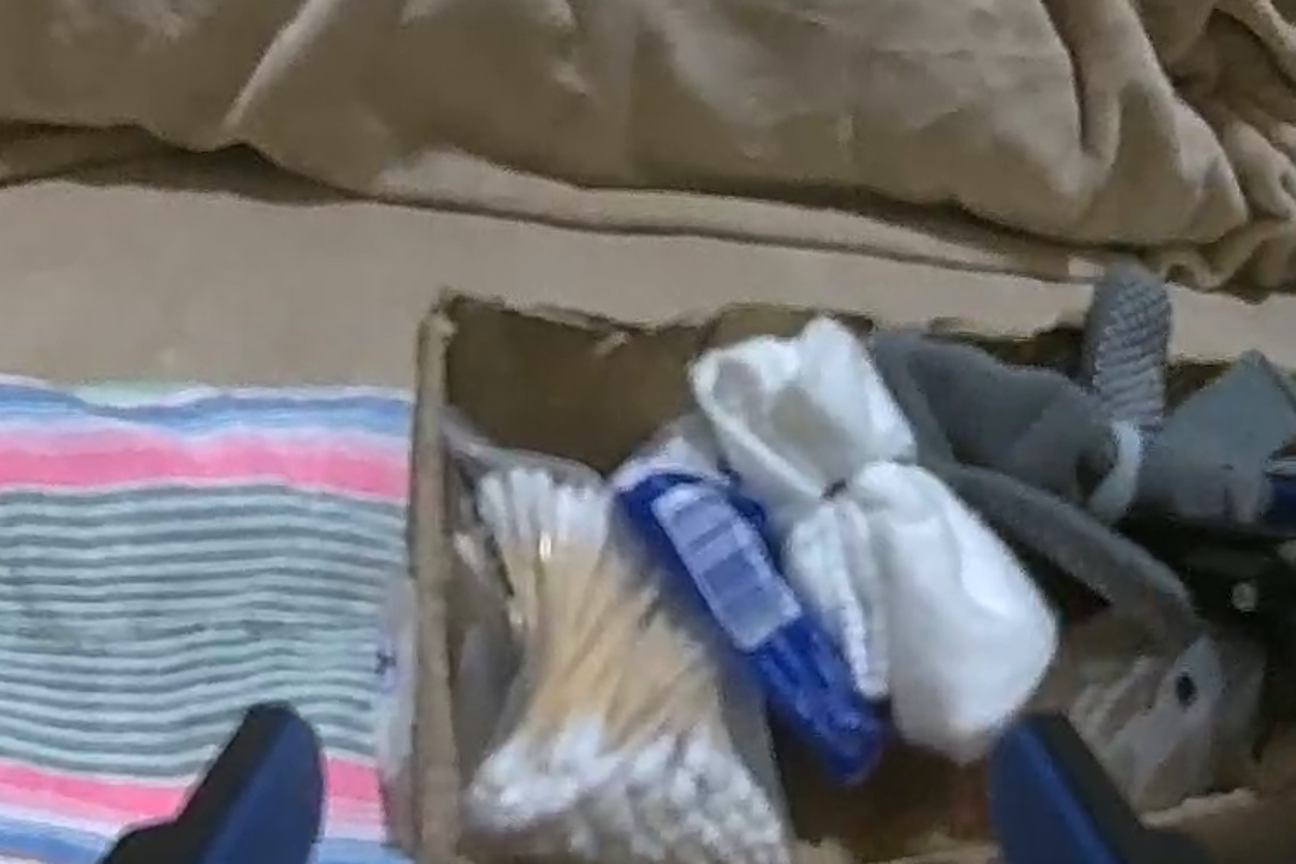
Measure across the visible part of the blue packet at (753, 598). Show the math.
Real size ≈ 6.9 cm
Edges: (650, 458), (873, 762)
Size in the image = √((873 - 650)² + (762 - 458)²) = 377 px
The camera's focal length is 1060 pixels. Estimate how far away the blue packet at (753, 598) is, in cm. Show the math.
Distance from the camera = focal length × real size / size in the image = 1060 × 6.9 / 377 = 19.4 cm
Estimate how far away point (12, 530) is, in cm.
22.1
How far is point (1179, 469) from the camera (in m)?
0.20
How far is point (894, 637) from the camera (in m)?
0.18
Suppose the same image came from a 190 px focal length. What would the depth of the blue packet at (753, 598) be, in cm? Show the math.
Distance from the camera = focal length × real size / size in the image = 190 × 6.9 / 377 = 3.5 cm
